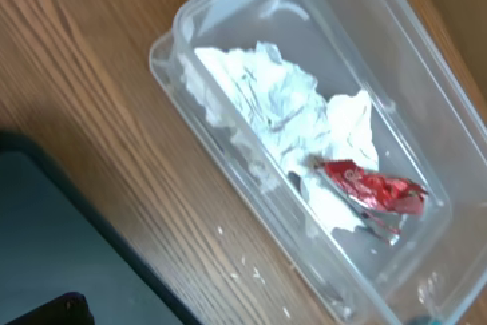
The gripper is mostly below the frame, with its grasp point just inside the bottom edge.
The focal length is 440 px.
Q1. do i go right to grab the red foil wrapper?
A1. yes

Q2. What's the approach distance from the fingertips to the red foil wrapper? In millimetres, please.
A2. The gripper's remaining advance to be level with the red foil wrapper is 287 mm.

